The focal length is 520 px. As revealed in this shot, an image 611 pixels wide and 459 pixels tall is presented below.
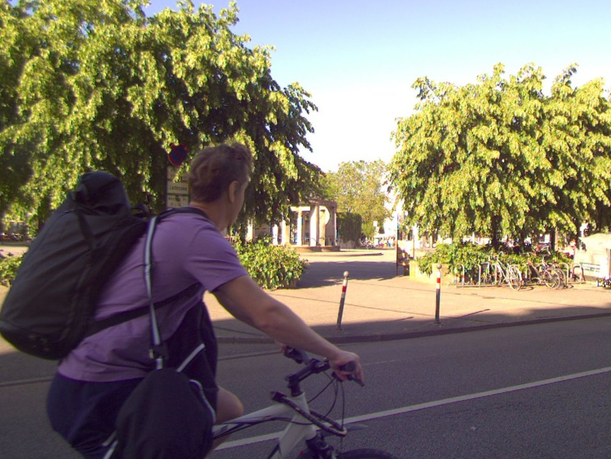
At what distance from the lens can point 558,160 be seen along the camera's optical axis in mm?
15729

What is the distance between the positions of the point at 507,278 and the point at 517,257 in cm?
171

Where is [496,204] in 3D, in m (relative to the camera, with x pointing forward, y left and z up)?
(15.29, -5.89, 0.75)

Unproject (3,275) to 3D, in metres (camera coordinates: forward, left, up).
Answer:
(13.49, 7.20, -1.07)

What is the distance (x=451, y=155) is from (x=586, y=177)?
5103mm

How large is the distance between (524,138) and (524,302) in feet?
21.9

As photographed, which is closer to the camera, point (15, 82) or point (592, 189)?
point (15, 82)

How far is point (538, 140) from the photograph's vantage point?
51.3ft

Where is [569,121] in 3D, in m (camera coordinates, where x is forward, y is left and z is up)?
(16.71, -9.05, 3.54)

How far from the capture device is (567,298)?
12.3 m

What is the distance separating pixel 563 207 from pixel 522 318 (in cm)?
913

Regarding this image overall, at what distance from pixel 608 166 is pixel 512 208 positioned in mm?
4400

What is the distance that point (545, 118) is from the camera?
16122 mm

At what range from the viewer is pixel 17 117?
12880mm

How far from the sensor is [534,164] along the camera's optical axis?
15604 millimetres

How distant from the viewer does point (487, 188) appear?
48.3 ft

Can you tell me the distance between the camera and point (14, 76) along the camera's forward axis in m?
12.4

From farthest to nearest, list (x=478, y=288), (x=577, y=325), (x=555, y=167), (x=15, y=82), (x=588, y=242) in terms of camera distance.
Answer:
(x=588, y=242) > (x=555, y=167) > (x=478, y=288) > (x=15, y=82) > (x=577, y=325)

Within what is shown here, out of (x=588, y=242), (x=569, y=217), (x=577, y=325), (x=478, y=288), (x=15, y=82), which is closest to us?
(x=577, y=325)

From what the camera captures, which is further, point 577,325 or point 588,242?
point 588,242

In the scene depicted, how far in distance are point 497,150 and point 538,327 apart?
28.5ft

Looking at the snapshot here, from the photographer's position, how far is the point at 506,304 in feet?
36.5

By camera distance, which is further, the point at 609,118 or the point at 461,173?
the point at 609,118
